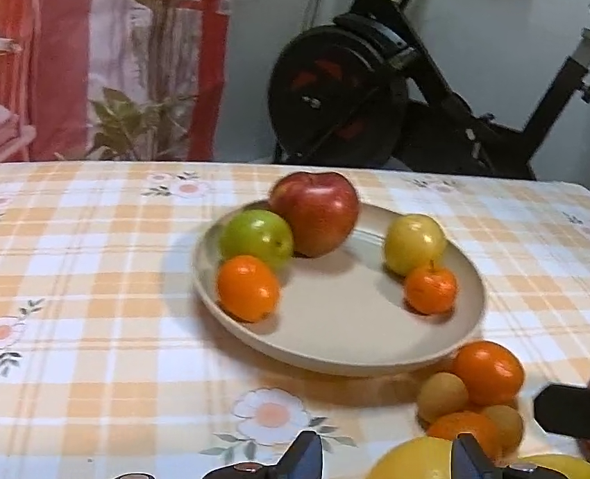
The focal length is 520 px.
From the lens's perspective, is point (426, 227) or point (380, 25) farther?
point (380, 25)

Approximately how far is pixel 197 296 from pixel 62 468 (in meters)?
0.15

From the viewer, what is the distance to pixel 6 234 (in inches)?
14.85

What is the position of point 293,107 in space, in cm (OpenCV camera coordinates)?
(-1.2, -40.3, 155.6)

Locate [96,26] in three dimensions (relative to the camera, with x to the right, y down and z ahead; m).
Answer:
(-0.325, -0.347, 0.743)

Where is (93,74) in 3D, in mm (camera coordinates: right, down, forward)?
(-337, -278, 783)

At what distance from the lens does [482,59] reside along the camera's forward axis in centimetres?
143.1

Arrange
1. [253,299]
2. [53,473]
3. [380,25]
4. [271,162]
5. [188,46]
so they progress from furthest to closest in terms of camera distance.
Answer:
[271,162] → [380,25] → [188,46] → [253,299] → [53,473]

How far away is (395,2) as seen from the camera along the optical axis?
1.28 metres

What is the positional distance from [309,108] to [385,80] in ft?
0.90

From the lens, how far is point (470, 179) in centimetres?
59.6

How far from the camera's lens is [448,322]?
329 mm

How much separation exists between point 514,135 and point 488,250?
2.859ft

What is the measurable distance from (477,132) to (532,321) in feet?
2.61

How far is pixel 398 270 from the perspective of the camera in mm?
364

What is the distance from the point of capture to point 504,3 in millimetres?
1333

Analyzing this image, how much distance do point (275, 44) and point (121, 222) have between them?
138.4 cm

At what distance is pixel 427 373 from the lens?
293mm

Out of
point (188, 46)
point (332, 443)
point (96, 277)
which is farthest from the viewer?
point (188, 46)

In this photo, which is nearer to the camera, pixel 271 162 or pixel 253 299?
pixel 253 299

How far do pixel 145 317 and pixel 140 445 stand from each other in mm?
96

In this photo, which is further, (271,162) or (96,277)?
(271,162)

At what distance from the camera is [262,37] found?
5.241 feet
